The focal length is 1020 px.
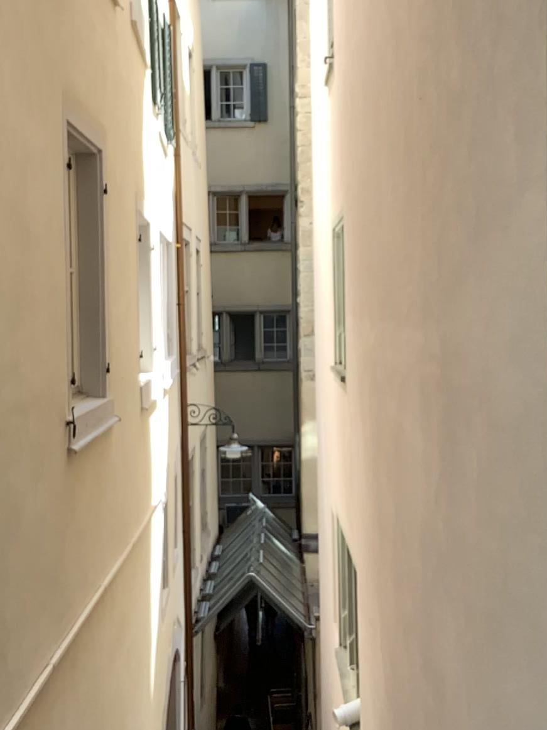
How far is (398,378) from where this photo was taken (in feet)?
14.1

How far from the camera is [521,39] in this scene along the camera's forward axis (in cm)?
233

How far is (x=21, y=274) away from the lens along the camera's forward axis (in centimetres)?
421

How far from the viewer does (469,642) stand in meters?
3.19

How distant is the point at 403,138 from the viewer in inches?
167

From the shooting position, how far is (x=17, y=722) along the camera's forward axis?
4108 mm

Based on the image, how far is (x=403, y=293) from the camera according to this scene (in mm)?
4210

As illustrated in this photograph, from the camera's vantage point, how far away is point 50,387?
476 centimetres

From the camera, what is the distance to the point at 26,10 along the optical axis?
13.9 feet

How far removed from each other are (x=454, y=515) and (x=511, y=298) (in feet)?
3.67

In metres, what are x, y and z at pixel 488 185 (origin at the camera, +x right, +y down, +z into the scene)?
(0.59, -0.50, 2.79)

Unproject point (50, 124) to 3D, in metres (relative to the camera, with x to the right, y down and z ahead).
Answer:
(-1.04, -1.12, 4.71)

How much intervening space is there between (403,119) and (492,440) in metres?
1.92

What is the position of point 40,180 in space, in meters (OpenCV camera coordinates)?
(-1.04, -0.82, 4.51)
